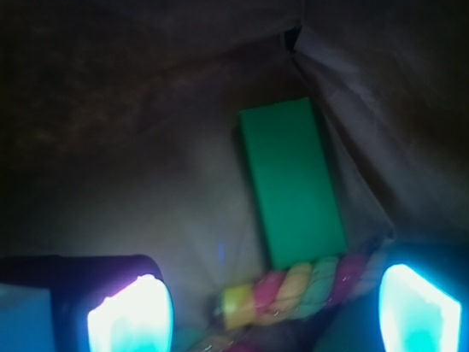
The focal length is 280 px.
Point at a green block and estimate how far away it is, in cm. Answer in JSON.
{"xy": [292, 183], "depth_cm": 11.0}
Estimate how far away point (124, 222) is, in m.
0.11
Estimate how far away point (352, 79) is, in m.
0.11
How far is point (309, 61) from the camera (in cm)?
12.1
